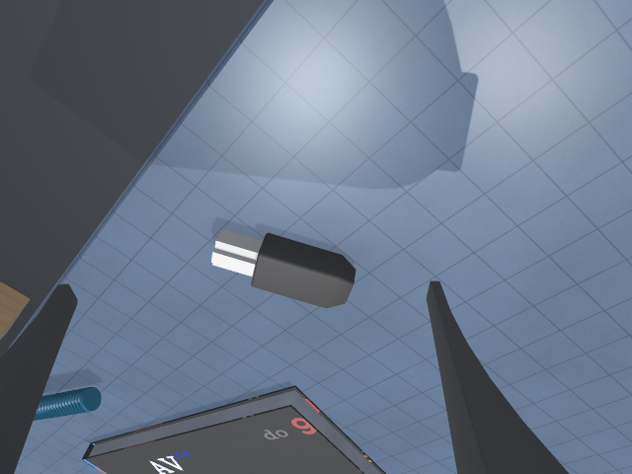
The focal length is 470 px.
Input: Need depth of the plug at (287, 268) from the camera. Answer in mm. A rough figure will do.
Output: 157 mm or so.
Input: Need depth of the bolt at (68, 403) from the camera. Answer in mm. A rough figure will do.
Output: 232 mm or so.
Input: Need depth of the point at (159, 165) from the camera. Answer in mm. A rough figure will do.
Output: 155 mm or so.
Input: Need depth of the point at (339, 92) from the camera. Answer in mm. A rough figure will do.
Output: 130 mm or so.
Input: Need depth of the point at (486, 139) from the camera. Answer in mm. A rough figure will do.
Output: 132 mm or so.
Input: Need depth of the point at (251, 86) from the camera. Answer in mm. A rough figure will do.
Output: 133 mm or so.
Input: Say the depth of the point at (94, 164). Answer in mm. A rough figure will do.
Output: Estimated at 1263 mm.
